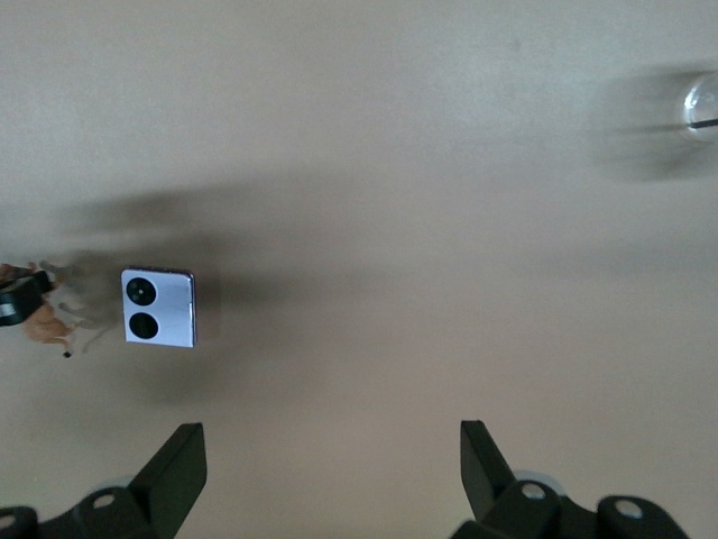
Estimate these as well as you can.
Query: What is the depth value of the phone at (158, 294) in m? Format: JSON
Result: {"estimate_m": 0.456}
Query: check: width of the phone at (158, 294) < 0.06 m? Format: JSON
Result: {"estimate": false}
